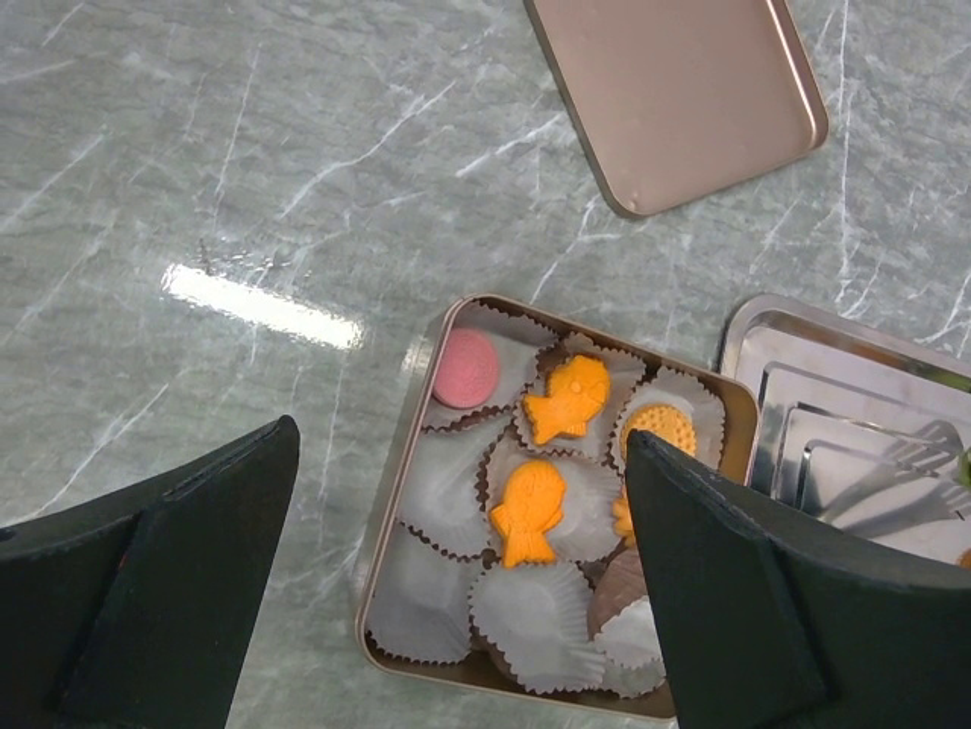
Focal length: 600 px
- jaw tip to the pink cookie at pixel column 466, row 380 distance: 17 centimeters.
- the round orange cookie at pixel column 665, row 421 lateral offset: Right 11 centimeters.
